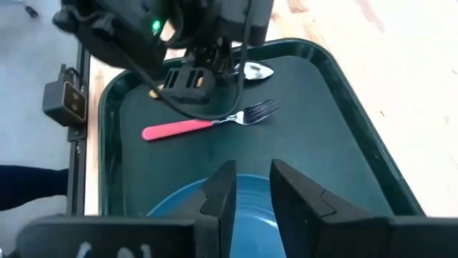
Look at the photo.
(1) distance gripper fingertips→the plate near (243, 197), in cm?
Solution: 17.3
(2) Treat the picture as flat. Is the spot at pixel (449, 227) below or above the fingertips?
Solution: below
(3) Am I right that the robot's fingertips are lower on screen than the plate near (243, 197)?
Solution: no
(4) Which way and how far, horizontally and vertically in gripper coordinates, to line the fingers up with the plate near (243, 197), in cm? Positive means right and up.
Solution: 0.5, -11.3
